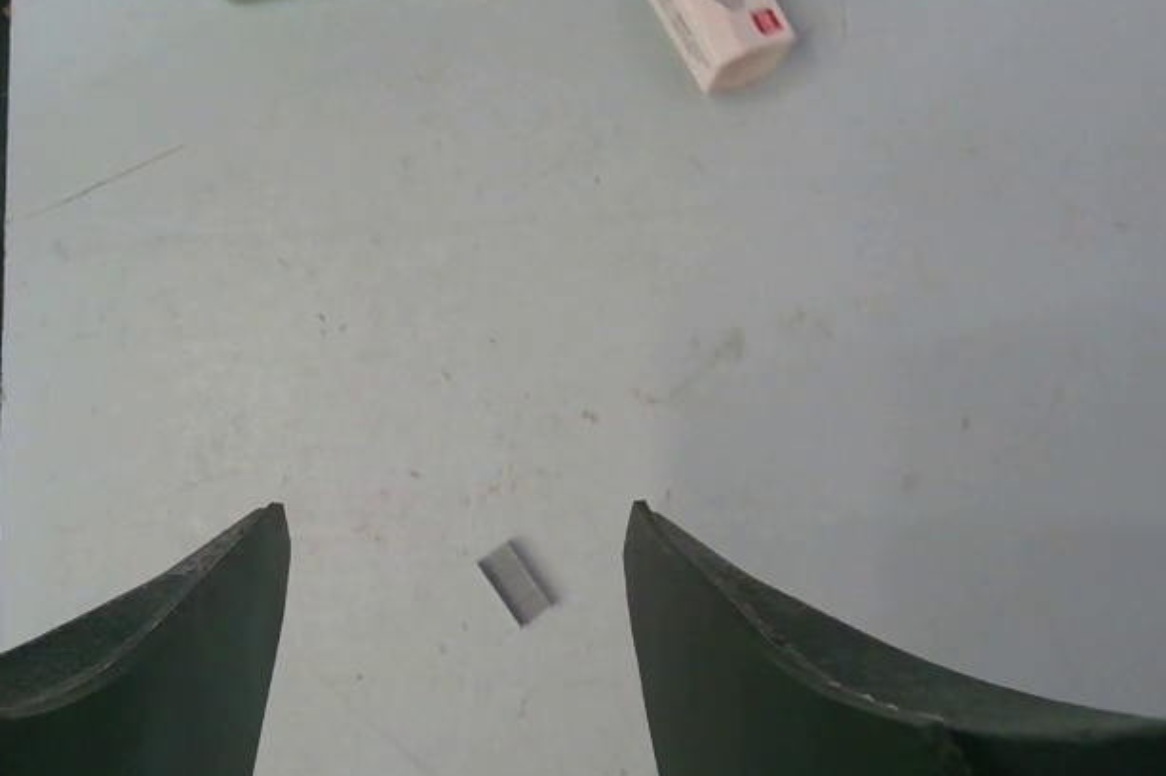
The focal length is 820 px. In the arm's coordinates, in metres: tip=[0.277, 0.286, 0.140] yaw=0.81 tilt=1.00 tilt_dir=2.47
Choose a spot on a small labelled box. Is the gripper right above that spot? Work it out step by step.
Small labelled box: at (727, 25)
Where the gripper would land: (507, 524)
Error right in the picture ≈ 0.072 m
Error up in the picture ≈ 0.156 m
Picture right, in the arm's axes = (cos(yaw), sin(yaw)) = (cos(0.81), sin(0.81)) = (0.689, 0.724)
Picture up, in the arm's axes = (-sin(yaw), cos(yaw)) = (-0.724, 0.689)
Move = error right * picture right + error up * picture up = 0.072 * (0.689, 0.724) + 0.156 * (-0.724, 0.689) = (-0.063, 0.160) m
Goal = tip + move = (0.277, 0.286) + (-0.063, 0.160) = (0.214, 0.446) m
Length of the move = sqrt((-0.063)^2 + 0.160^2) = 0.172 m
Lined up (within 0.02 m)? 0.172 >= 0.02, so no
